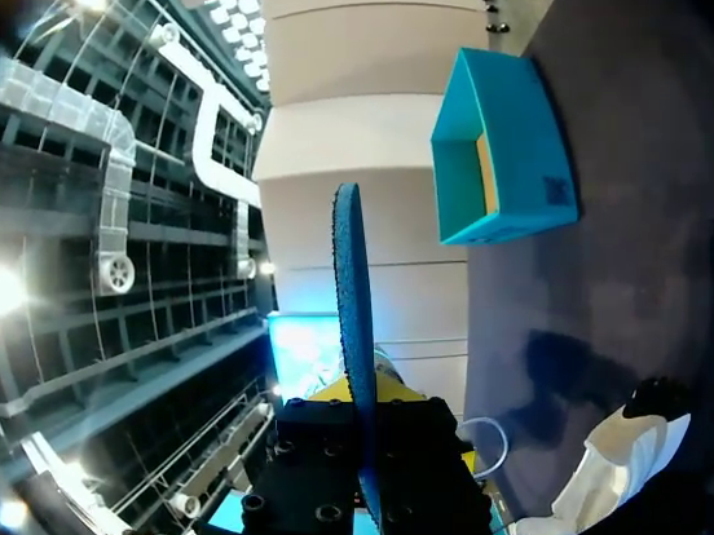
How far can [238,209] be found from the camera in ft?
19.23

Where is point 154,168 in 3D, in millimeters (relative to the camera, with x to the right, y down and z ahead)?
(-3637, -1780, 3645)

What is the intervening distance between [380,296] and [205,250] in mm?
5025

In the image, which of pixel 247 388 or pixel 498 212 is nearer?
pixel 498 212

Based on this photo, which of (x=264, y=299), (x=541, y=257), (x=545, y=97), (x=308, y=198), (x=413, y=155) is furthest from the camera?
(x=264, y=299)

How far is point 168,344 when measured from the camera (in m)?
4.32

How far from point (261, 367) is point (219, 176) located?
5.02m

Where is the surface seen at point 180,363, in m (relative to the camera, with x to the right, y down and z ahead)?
(-3.531, 1.884, 4.343)

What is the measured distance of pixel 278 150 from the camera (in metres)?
1.69

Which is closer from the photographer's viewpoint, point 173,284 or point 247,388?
point 173,284

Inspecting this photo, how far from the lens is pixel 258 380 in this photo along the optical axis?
658.1cm

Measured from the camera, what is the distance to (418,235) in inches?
71.54

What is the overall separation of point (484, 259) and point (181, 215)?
221.93 inches

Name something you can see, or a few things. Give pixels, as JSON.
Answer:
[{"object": "insole", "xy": [347, 279]}, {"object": "shoe", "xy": [608, 473]}]

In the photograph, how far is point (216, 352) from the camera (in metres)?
5.23

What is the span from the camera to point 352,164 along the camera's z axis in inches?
62.35

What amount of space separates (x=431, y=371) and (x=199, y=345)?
17.449 ft

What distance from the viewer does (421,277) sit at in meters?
1.92
